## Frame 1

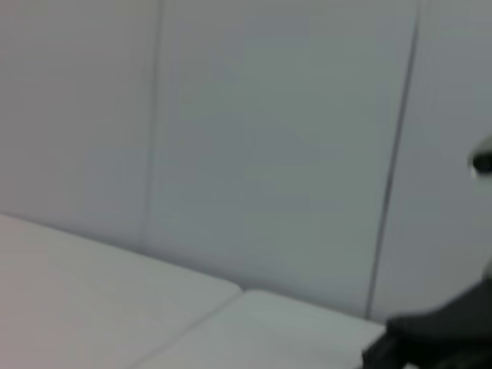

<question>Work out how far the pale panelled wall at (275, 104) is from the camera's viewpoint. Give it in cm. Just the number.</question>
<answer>93.4</answer>
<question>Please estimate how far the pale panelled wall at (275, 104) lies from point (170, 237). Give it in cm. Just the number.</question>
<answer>28.8</answer>
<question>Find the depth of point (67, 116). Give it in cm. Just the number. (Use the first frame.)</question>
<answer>107.9</answer>
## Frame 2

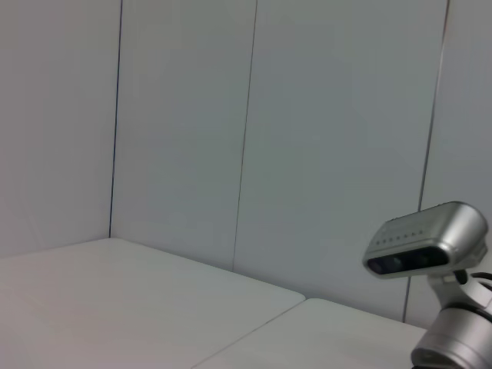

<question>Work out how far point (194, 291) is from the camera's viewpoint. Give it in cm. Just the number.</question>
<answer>93.2</answer>
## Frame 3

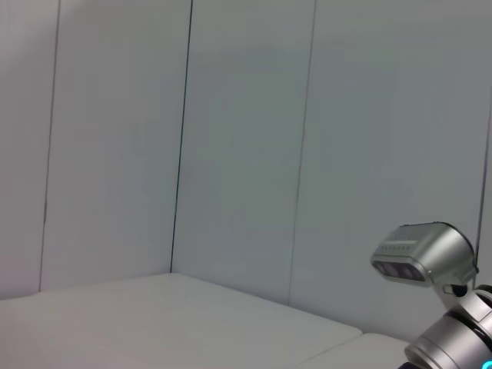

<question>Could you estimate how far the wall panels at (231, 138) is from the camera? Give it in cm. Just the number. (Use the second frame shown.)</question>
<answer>108.5</answer>
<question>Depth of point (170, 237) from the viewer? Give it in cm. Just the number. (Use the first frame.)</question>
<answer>103.6</answer>
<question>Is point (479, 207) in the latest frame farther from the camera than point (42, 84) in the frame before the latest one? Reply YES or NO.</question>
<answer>NO</answer>
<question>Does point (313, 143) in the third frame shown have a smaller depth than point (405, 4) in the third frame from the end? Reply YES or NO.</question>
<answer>NO</answer>
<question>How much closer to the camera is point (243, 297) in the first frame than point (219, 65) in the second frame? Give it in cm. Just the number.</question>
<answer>17.5</answer>
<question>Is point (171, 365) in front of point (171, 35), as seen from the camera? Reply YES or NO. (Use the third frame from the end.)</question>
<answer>YES</answer>
